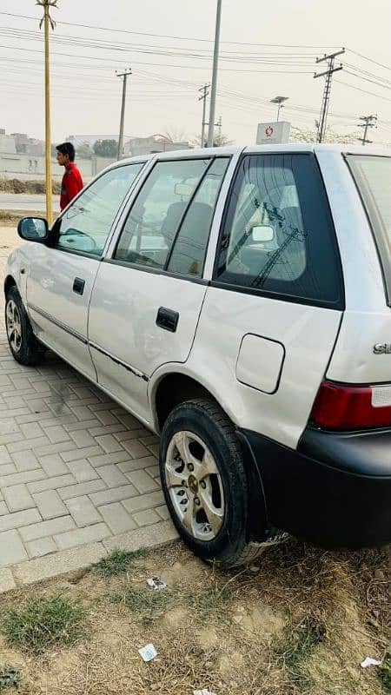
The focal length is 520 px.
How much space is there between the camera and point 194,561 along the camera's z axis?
2.40 m

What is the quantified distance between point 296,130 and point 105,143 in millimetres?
45564

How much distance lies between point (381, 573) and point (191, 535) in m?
0.89

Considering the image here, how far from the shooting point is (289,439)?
179 centimetres

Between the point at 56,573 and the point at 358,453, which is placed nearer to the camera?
the point at 358,453

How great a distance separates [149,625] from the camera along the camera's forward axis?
2031 millimetres

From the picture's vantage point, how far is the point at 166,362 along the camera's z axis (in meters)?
2.42

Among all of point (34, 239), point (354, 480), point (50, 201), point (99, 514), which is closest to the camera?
point (354, 480)

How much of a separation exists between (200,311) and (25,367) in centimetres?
304

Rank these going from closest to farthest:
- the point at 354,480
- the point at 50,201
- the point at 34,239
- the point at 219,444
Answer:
the point at 354,480, the point at 219,444, the point at 34,239, the point at 50,201

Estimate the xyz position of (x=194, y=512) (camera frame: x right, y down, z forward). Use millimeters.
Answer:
(-6, 753, 2355)

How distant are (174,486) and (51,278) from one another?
1.96 m

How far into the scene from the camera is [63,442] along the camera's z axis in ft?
11.3

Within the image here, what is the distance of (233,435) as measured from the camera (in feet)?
6.84

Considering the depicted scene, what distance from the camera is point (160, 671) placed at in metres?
1.84

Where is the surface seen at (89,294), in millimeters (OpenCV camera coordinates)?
(-653, -328, 3180)

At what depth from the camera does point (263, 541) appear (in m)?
2.07

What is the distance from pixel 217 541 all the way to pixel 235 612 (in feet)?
0.92

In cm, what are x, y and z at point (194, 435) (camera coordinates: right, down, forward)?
(-1, 39, 227)

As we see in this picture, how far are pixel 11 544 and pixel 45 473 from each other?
0.63m

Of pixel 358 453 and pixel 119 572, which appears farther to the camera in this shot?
pixel 119 572

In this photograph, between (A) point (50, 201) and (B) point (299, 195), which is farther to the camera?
(A) point (50, 201)

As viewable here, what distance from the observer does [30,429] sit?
357cm
